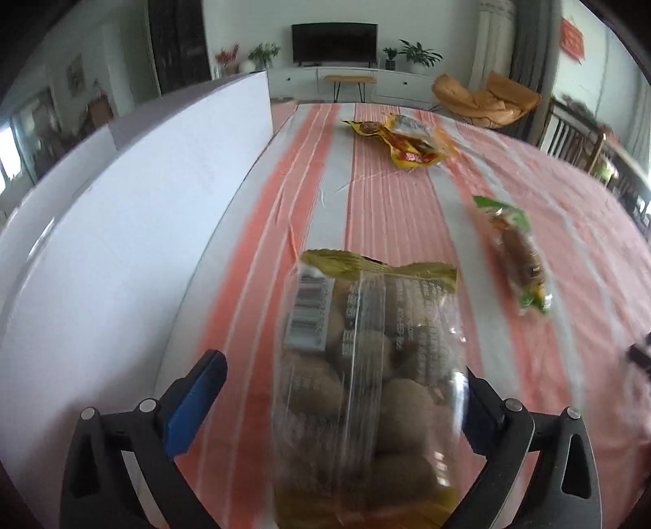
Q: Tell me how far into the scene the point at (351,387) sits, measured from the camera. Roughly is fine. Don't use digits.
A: Seventy-six millimetres.
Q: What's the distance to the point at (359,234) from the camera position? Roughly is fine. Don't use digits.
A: One hundred ninety millimetres.
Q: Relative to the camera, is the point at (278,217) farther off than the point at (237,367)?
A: Yes.
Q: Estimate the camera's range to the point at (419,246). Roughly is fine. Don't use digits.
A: One hundred eighty-two millimetres.
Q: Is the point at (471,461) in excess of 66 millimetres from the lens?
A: Yes.
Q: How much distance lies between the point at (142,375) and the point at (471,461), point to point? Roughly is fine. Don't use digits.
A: One hundred eighty-eight millimetres.
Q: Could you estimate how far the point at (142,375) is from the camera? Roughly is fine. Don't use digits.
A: One hundred six millimetres.
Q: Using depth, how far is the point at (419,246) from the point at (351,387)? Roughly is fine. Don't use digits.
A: One hundred thirty-six millimetres.
